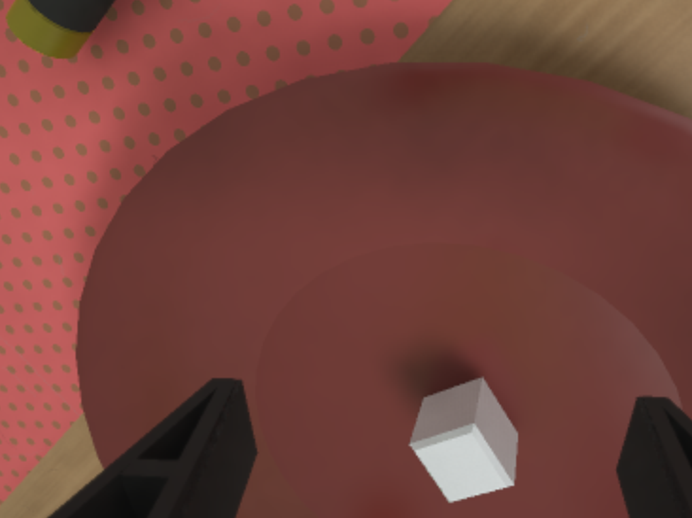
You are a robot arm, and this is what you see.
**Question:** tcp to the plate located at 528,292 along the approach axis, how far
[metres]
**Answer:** Around 0.062 metres

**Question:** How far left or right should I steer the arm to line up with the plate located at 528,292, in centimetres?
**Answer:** Right: 2.4 centimetres

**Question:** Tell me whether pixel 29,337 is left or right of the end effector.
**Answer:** Left

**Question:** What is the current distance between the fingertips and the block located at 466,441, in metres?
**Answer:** Around 0.065 metres

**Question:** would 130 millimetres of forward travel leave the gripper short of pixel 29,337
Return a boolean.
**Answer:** False

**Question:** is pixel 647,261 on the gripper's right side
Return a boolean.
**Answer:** True

